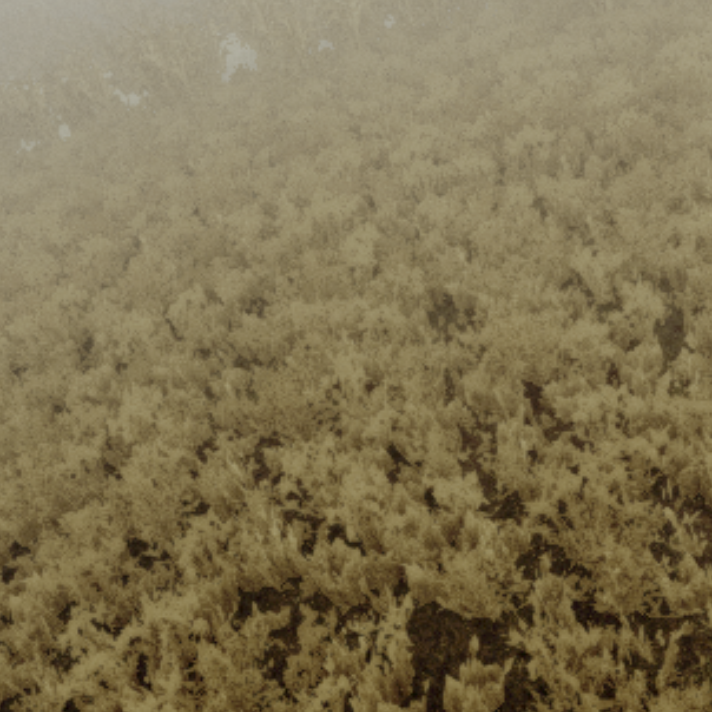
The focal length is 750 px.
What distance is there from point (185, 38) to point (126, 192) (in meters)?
6.44

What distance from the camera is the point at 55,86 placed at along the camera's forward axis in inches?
700

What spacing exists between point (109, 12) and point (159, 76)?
36.2 feet

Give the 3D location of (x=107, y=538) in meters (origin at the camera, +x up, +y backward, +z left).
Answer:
(-1.41, -6.09, 2.00)

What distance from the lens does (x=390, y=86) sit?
39.5ft

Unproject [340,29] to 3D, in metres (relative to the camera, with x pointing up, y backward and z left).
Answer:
(7.10, -15.51, 0.34)

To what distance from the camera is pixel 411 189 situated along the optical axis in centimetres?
995

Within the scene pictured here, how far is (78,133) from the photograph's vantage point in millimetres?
15546

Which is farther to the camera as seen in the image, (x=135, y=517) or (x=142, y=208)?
(x=142, y=208)

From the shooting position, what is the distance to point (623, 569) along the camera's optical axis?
4789 millimetres

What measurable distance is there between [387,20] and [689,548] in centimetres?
1416

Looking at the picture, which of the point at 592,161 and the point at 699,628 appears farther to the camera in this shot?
the point at 592,161

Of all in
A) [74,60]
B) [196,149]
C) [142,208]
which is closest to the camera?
[142,208]

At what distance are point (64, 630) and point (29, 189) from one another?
9.88 meters

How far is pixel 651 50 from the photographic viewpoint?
10.6 metres

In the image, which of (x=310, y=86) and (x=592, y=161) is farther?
(x=310, y=86)

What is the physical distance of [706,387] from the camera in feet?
18.5

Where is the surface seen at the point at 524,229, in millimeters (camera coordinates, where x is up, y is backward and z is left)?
(1321, -7749, -1657)

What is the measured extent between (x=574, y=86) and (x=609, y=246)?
164 inches

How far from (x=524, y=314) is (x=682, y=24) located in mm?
7559

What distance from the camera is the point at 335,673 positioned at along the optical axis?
16.4 ft

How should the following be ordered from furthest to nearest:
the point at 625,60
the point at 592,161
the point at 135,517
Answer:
1. the point at 625,60
2. the point at 592,161
3. the point at 135,517

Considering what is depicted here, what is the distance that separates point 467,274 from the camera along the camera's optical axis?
24.8 feet
